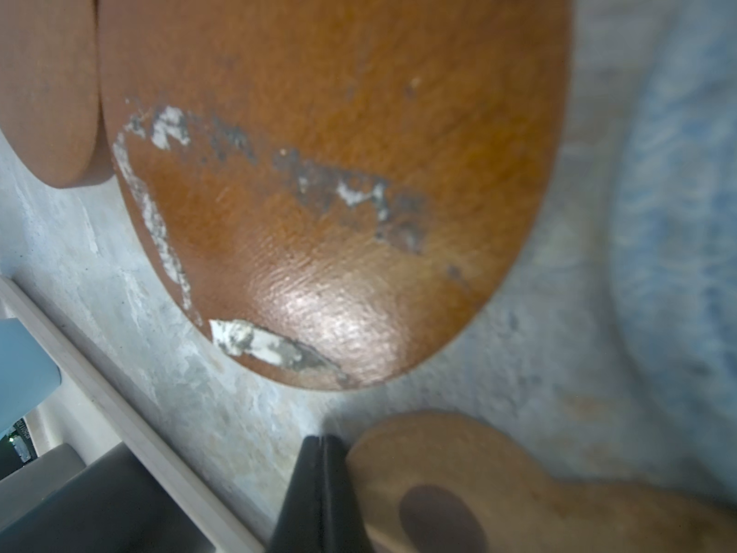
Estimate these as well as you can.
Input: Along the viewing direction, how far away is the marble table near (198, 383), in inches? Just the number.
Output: 4.7
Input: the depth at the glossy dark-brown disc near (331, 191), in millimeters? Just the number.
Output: 56
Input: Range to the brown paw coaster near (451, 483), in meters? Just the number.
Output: 0.073
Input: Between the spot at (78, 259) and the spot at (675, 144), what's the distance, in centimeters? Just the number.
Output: 20.8
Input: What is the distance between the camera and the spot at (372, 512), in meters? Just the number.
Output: 0.083
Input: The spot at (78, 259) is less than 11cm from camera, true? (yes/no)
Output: no
